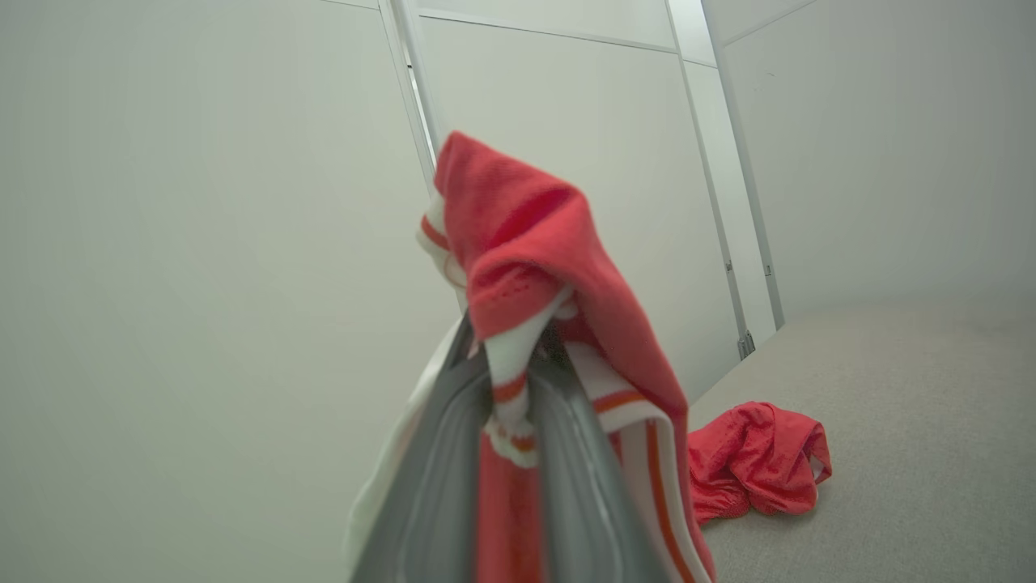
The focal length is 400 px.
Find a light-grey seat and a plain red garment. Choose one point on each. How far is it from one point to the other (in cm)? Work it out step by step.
Light-grey seat: at (906, 405), depth ≈ 55.2 cm
Plain red garment: at (752, 462), depth ≈ 43.6 cm
Difference in the image plane ≈ 30.1 cm
Depth difference = 55.2 - 43.6 = 11.6 cm
Total distance = √(difference in the image plane² + depth difference²) = √(30.1² + 11.6²) = 32.3 cm
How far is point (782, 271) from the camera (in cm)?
121.8
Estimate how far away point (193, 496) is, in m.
0.496
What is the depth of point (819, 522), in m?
0.409
